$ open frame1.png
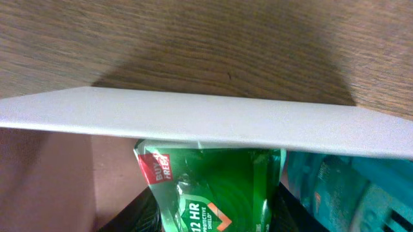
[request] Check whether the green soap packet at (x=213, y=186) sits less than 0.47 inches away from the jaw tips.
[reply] no
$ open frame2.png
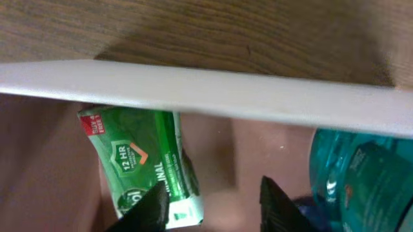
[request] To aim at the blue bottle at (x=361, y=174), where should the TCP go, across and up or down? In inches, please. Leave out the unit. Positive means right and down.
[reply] [+2.7, -0.4]
